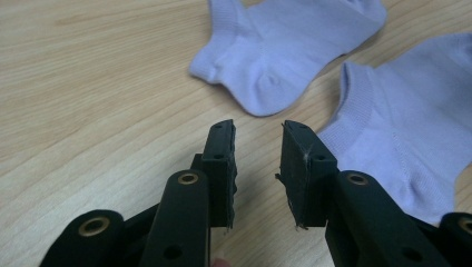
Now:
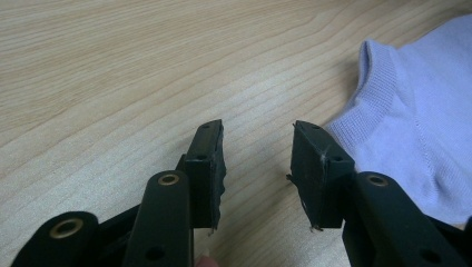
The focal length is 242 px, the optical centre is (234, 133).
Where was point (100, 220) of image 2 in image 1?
hidden
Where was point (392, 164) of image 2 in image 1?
[372, 171]
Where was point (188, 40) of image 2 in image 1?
[187, 64]
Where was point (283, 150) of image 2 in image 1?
[273, 161]
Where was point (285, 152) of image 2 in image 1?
[275, 163]
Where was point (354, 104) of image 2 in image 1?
[336, 118]
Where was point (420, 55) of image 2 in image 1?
[396, 72]
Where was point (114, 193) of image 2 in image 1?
[122, 201]
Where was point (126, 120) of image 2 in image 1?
[133, 137]
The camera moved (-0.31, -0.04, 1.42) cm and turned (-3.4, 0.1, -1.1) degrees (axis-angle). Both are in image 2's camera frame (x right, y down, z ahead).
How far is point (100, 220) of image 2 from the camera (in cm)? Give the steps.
Match in image 1: hidden, so can't triangulate
Depth ≈ 9.4 cm
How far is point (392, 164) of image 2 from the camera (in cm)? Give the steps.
Match in image 1: (372, 171)
Lens distortion: small
Corrected for the turn = (372, 171) rotated by (3.4, -0.1, 1.1) degrees = (370, 159)
Shift in x = 370 - 392 = -22 px
Pixels from centre = 370 - 234 = 136 px
Depth = (focal length * move right - pixels from centre * move ahead) / shift = (242 * (-0.31) - 136 * 1.42) / (-22) = (-75.02 - 193.12) / (-22) = -268.14 / (-22) = 12.2 cm
